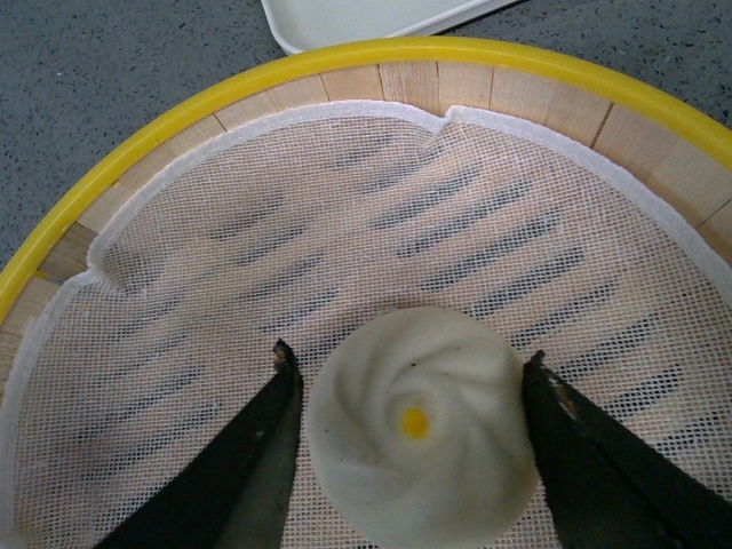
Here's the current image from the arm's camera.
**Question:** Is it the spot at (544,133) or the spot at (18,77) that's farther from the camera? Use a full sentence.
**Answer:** In this photo, of the spot at (544,133) and the spot at (18,77), the more distant one is the spot at (18,77).

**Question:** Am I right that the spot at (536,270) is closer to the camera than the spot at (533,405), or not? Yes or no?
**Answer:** no

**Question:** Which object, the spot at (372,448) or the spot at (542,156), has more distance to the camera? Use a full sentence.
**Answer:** Of the pair the spot at (372,448) and the spot at (542,156), the one farther out is the spot at (542,156).

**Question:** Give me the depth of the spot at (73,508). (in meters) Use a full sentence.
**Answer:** The spot at (73,508) sits 0.133 meters from the camera.

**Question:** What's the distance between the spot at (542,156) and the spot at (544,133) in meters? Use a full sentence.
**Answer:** The vector from the spot at (542,156) to the spot at (544,133) has a length of 0.007 meters.

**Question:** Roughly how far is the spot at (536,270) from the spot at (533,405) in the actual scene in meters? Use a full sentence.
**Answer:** distance from the spot at (536,270) to the spot at (533,405) is roughly 0.065 meters

